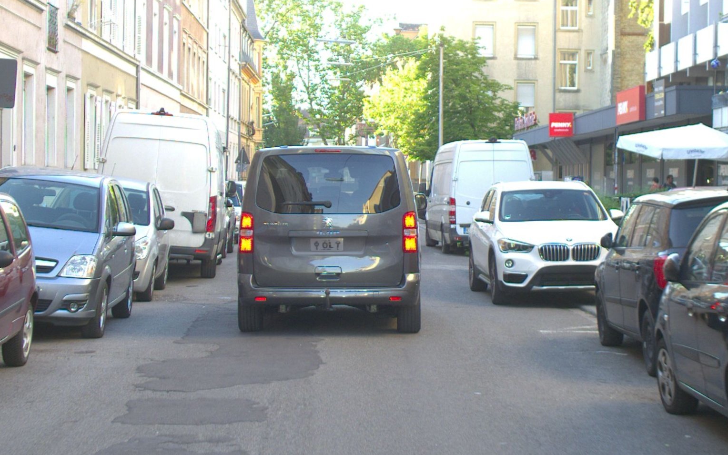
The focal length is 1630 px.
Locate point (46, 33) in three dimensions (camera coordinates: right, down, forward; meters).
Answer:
(-6.35, -3.86, 32.61)

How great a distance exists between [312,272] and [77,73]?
21693 mm

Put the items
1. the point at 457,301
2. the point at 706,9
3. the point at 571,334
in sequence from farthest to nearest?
the point at 706,9 > the point at 457,301 > the point at 571,334

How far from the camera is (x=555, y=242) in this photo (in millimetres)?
20750

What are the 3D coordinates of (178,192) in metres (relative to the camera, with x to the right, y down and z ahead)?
(-2.86, -0.54, 25.20)

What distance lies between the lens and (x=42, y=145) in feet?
108

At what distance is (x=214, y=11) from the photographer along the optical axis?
70214mm

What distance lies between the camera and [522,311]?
20.2 meters

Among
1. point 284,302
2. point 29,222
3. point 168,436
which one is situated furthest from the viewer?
point 284,302

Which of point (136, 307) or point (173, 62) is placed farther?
point (173, 62)

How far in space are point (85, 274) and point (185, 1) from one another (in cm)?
4363

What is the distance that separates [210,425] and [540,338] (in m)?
6.72

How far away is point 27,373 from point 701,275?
222 inches

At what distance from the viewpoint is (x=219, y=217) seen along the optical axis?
82.8 ft

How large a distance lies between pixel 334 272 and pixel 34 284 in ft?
12.3

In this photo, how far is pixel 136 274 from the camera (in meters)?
17.3

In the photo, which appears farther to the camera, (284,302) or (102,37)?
(102,37)

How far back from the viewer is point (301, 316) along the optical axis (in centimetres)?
1615

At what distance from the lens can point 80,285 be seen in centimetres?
1548

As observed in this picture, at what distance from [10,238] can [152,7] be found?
3678 centimetres

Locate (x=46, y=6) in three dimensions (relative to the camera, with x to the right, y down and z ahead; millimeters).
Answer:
(-6300, -4361, 32298)

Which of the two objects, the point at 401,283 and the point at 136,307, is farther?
the point at 136,307

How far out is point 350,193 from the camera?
51.6 feet
